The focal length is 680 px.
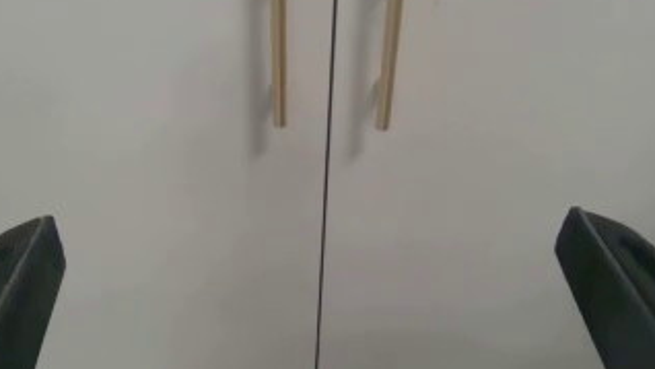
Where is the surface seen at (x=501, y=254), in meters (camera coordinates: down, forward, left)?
(0.068, 0.638, -0.162)

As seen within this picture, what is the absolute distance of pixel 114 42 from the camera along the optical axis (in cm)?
50.8

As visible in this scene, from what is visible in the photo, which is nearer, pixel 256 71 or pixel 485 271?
pixel 256 71

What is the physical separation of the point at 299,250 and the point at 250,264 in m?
0.052

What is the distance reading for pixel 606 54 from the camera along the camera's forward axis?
1.707ft

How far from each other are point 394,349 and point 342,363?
61mm

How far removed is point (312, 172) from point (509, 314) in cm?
26.7

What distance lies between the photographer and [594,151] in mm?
570

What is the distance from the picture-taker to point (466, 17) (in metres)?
0.503

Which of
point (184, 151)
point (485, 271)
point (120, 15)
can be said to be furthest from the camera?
point (485, 271)

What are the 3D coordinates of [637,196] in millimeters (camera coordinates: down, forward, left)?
(13, 597, -265)

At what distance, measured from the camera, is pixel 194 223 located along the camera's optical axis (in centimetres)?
61.3

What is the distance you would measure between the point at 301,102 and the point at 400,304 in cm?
25.1

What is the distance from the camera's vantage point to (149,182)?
584 millimetres

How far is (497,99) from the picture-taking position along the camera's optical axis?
1.776 feet

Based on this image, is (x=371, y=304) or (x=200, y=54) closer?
(x=200, y=54)

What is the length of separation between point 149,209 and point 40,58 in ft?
0.528

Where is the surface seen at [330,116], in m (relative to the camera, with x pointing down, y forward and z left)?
(-0.053, 0.550, -0.001)

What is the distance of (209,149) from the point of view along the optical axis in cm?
56.5

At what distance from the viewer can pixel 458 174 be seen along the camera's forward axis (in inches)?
22.94

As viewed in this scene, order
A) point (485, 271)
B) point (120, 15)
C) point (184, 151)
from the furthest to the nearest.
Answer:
point (485, 271) > point (184, 151) > point (120, 15)

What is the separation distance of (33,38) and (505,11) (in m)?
0.350

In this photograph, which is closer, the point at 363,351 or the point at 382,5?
the point at 382,5
